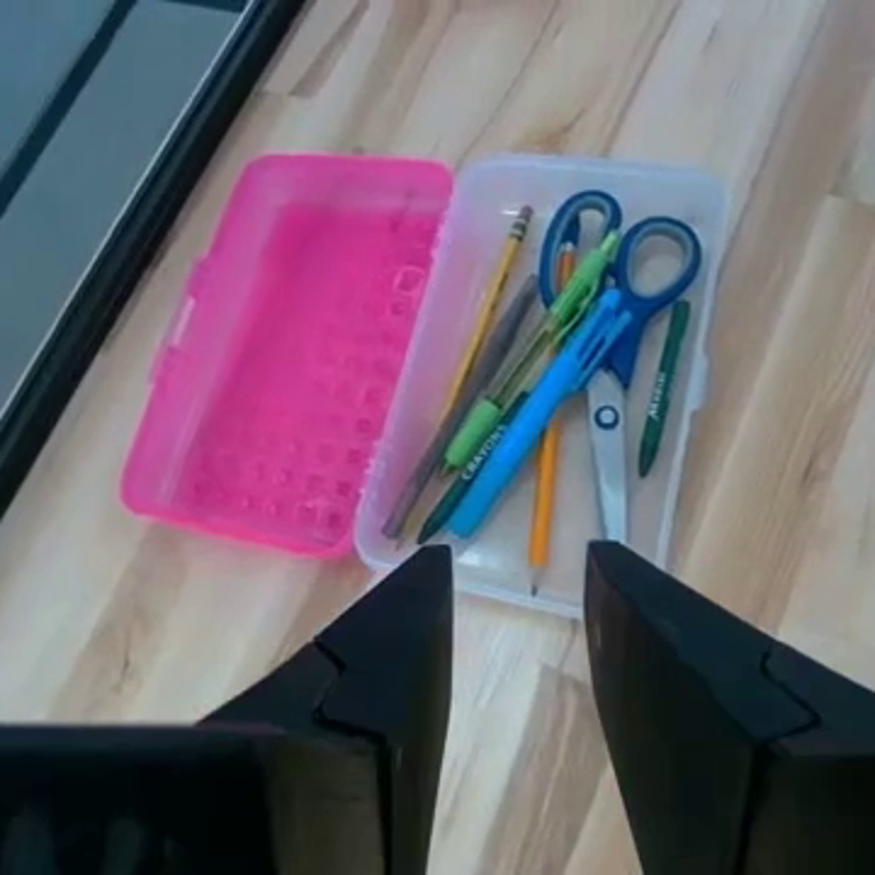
Relative to the gripper, is the green marker @ (657, 409) on the left? True or false? Answer: false
Give me the depth of the green marker @ (657, 409). No need to be exact. Answer in a sentence. Answer: The depth at the green marker @ (657, 409) is 36 centimeters.
What is the forward (approach-axis) distance from the jaw tips to the grey pen? No need to be exact. Answer in a sentence. Answer: Along the gripper's pointing direction, the grey pen lies ahead of the fingertips by 28 centimeters.
